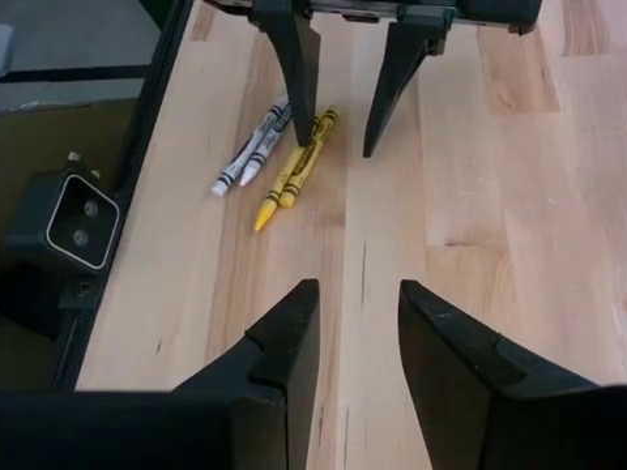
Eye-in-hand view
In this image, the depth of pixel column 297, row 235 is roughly two hundred forty-six millimetres.
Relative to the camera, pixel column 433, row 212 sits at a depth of two hundred forty millimetres.
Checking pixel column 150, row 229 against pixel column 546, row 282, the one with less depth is pixel column 546, row 282.
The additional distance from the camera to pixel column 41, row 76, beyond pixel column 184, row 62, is one thousand three hundred forty-eight millimetres.
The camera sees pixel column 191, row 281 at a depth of two hundred forty-three millimetres.
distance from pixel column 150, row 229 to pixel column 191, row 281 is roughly forty-eight millimetres
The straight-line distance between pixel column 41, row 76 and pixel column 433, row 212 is one thousand nine hundred thirty-two millimetres.
